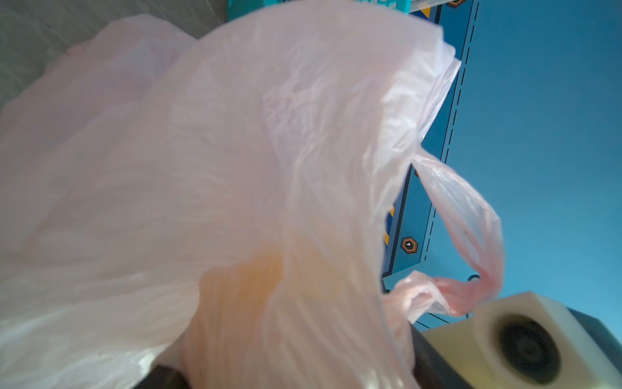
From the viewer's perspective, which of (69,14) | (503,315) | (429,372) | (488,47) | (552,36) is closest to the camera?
(429,372)

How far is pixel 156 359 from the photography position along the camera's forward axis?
0.206 ft

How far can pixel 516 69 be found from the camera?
465mm

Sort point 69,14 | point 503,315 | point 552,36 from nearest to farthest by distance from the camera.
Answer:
point 503,315 < point 69,14 < point 552,36

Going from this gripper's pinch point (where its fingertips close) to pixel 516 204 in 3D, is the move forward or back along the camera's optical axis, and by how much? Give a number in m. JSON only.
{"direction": "forward", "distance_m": 0.376}

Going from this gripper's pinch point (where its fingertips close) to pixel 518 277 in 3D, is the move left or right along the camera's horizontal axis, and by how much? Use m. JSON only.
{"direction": "right", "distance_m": 0.469}

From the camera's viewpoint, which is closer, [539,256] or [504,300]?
[504,300]

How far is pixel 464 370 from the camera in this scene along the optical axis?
104mm

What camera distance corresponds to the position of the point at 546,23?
436mm

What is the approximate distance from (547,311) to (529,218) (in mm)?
531

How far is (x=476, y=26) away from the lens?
50.5 cm

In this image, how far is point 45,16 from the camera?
0.142 metres

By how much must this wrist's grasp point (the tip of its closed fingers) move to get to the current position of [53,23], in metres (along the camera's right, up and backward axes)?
(-0.166, 0.155, -0.050)

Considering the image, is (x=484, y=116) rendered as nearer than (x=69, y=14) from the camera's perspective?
No

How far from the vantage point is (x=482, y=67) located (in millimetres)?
500

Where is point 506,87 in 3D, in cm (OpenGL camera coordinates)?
(44.5, 21.1, -47.6)

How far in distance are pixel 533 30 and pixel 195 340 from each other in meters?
0.723

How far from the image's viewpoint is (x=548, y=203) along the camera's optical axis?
1.445 ft

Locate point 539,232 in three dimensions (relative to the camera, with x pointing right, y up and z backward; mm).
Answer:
(488, -81, -449)

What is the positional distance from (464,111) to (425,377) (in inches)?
24.64

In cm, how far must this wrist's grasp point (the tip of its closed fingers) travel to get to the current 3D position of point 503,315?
9.1

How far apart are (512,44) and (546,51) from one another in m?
0.060

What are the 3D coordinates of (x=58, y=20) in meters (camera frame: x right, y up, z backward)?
(-0.164, 0.107, -0.146)

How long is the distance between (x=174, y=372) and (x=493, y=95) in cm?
67.9

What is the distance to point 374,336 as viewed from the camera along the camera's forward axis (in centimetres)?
5.7

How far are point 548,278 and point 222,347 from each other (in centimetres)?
66.1
